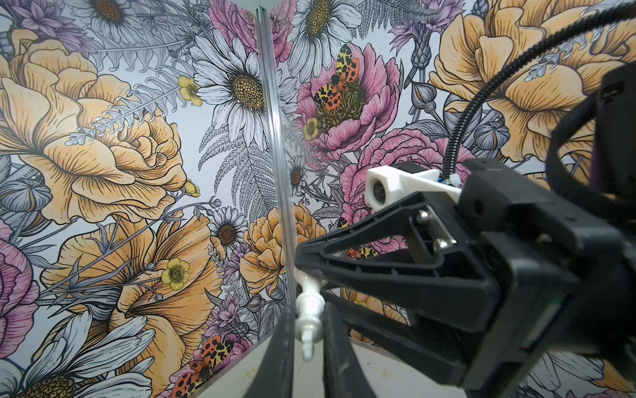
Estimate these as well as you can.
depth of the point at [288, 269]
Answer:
77.0cm
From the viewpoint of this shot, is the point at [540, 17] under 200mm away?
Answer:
nope
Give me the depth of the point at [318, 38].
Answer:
62.8cm
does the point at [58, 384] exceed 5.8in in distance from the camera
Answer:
yep
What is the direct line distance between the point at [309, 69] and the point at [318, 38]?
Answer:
7.7cm
